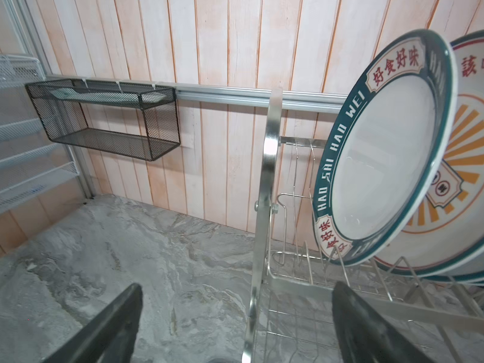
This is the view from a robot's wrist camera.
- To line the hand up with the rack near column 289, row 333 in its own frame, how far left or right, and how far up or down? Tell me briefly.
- Move the gripper 108mm to the right and 344mm down.
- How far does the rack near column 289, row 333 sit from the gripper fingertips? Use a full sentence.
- The gap between the jaw tips and the rack near column 289, row 333 is about 396mm.
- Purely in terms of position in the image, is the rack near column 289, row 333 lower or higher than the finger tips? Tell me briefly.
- In the image, the rack near column 289, row 333 appears lower than the finger tips.
